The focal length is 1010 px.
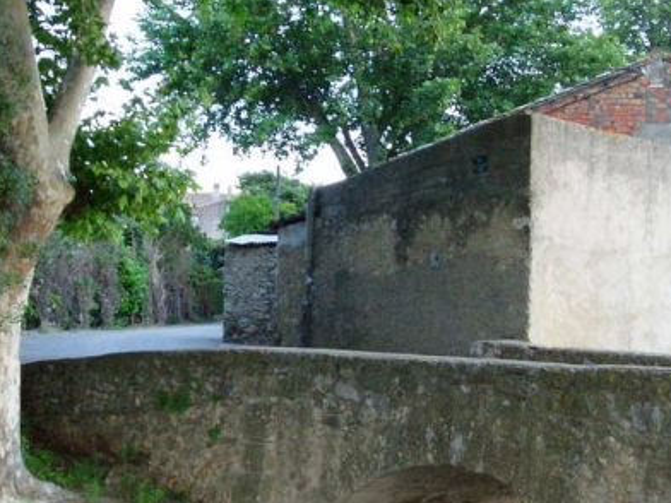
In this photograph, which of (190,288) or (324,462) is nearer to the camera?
(324,462)

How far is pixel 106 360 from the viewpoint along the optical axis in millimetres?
10822

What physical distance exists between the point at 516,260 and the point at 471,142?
1.63 m

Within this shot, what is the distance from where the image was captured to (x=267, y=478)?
8920 mm

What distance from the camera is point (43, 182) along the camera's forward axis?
8.34m

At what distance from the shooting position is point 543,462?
6.06m

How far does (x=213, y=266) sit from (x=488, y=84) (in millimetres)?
13599

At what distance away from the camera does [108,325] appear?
2993 cm

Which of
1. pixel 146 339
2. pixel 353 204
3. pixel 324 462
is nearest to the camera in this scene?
pixel 324 462

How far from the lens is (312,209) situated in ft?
50.3

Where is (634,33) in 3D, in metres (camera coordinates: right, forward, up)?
(8.44, 28.61, 6.15)

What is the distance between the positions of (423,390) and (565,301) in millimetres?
3661

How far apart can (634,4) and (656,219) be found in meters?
18.7

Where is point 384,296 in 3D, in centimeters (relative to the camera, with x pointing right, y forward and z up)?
(62, 1273, -58)

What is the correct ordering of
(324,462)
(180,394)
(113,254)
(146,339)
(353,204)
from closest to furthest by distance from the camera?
(324,462) < (180,394) < (353,204) < (146,339) < (113,254)

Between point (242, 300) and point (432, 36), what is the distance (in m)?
11.4

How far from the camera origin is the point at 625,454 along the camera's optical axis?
5.50 m

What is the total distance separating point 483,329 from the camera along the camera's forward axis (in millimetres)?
10611

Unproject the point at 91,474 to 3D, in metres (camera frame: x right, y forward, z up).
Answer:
(-2.41, 10.02, -2.21)

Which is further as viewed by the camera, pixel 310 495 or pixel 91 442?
pixel 91 442

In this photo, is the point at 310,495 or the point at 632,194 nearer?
the point at 310,495

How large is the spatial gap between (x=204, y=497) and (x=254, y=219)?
25.8m

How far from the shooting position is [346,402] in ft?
26.5
